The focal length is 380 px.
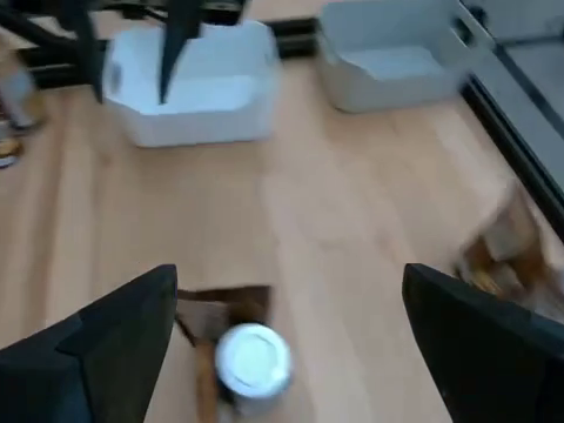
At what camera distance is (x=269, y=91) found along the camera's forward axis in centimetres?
41.5

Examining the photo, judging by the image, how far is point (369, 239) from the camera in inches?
16.31

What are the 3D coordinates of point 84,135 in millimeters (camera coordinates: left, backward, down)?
(257, -474, -98)

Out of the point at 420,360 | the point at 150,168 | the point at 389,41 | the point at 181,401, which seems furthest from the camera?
the point at 389,41

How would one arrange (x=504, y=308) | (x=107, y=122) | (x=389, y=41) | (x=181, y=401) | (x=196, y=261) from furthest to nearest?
1. (x=389, y=41)
2. (x=107, y=122)
3. (x=196, y=261)
4. (x=181, y=401)
5. (x=504, y=308)

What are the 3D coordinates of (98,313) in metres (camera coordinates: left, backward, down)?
(0.036, -0.071, 0.020)

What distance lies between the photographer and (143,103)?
50.3 centimetres

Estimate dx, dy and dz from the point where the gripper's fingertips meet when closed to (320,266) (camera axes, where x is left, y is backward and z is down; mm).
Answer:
(-36, -284, 37)

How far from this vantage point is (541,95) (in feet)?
6.231

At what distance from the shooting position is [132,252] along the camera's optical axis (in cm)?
38.9

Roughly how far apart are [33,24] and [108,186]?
231mm

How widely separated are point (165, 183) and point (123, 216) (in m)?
0.061

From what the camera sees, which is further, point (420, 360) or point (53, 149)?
point (53, 149)

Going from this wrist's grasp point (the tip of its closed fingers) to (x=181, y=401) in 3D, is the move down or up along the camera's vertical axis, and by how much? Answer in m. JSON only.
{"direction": "down", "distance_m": 0.143}

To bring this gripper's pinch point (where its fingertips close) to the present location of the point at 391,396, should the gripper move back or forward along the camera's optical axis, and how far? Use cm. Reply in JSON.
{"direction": "forward", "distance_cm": 22.2}

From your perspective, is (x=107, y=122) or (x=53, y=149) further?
(x=107, y=122)

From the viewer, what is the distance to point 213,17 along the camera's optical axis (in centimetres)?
31.7

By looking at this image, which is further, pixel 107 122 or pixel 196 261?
pixel 107 122

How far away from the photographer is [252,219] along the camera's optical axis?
1.377 feet

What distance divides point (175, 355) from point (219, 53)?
0.371 m

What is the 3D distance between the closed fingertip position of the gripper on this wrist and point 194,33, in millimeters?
263

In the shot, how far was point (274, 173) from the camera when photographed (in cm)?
45.7

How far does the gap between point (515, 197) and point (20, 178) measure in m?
0.520

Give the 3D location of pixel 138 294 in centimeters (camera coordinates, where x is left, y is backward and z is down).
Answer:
(3.1, -8.1, 1.8)

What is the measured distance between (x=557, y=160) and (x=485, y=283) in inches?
65.01

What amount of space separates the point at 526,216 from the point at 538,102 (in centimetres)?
192.0

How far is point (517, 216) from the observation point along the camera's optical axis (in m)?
0.330
